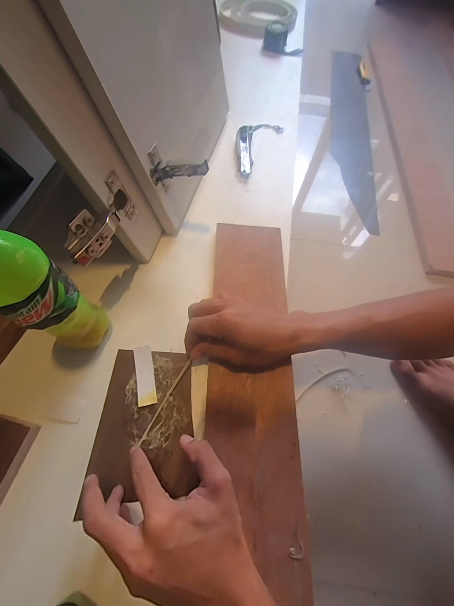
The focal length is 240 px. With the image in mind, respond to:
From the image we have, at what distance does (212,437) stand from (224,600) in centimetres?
12.0

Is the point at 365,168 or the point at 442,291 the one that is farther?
the point at 365,168

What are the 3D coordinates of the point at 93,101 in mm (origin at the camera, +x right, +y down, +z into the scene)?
(-142, -214, 259)

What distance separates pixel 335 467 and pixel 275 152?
614 millimetres

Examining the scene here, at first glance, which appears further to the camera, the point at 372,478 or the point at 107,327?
the point at 372,478

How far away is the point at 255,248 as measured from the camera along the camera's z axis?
0.392m

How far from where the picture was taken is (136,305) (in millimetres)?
365

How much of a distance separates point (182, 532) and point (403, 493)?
39.0cm

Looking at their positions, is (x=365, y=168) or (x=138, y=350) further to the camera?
(x=365, y=168)

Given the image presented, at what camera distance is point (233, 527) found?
0.708ft

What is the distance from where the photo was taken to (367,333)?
0.290 meters

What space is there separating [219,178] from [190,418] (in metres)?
0.425

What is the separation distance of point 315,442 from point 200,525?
0.277m

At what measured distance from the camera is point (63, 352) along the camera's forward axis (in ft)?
1.075

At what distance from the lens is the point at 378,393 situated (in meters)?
0.442

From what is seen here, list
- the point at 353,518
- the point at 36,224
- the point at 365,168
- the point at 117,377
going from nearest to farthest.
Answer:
the point at 117,377, the point at 353,518, the point at 36,224, the point at 365,168

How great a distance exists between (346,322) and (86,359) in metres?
0.337

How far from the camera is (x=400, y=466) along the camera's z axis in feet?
1.317

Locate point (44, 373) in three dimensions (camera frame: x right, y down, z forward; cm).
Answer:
(-23.5, 9.1, 31.5)

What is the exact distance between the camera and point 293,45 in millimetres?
981

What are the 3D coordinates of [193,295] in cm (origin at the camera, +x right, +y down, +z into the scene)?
(-5.2, -1.2, 37.9)

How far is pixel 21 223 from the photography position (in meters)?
0.495

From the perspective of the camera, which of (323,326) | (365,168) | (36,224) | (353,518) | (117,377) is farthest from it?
(365,168)
